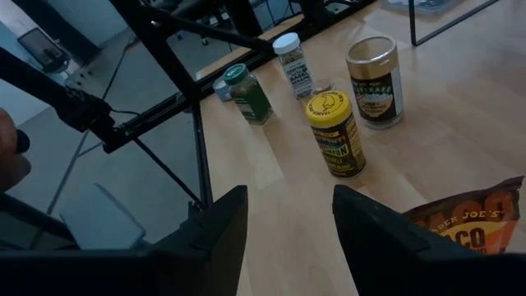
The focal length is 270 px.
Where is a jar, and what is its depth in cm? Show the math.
Pixel: (247, 94)
Edge pixels: (231, 66), (263, 122)
Span in pixels = √((263 - 231)² + (122 - 66)²) = 64 px
True span ≈ 11.5 cm
Distance = focal length × true span / span in pixels = 270 × 11.5 / 64 = 48.5 cm
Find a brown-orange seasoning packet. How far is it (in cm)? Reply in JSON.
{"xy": [472, 217], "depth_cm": 17.0}
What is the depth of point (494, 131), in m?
0.305
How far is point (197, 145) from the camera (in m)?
0.558
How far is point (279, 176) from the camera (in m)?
0.399
